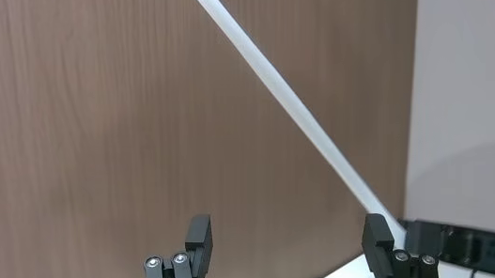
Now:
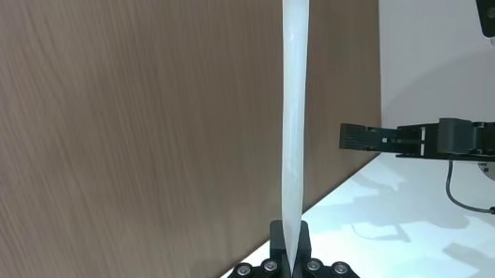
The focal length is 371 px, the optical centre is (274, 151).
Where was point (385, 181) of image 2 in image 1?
hidden
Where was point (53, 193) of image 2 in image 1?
[49, 234]
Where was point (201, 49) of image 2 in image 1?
[226, 106]
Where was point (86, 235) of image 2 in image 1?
out of view
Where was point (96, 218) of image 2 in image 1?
[89, 265]
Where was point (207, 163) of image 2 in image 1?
[214, 221]
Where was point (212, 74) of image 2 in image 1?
[234, 132]
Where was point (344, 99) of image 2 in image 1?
[367, 170]
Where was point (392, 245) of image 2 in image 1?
out of view
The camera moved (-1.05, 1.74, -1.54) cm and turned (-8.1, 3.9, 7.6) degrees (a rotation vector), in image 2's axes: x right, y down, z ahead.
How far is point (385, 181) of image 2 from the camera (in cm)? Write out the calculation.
Same point in image 1: hidden, so can't triangulate
Depth ≈ 74.2 cm
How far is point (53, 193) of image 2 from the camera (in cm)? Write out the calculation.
Same point in image 1: (49, 234)
Lens distortion: small
Corrected for the turn = (49, 234) rotated by (8.1, -3.9, -7.6) degrees = (30, 214)
Disparity in x = 30 - 53 = -23 px
Pixels from centre = 30 - 274 = -244 px
Depth = (focal length · move right - pixels from centre · move ahead) / disparity = (371 · (-1.05) - (-244) · (-1.54)) / (-23) = (-389.55 - 375.76) / (-23) = -765.31 / (-23) = 33.3 cm
